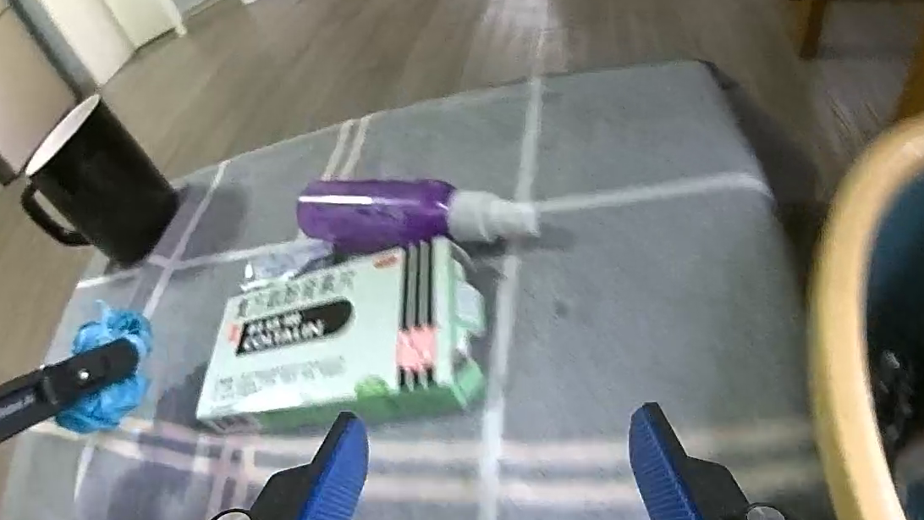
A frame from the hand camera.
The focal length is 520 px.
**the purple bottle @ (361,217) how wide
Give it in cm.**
2.8 cm

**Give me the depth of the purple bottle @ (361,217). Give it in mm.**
241 mm

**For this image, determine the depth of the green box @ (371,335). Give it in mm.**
205 mm

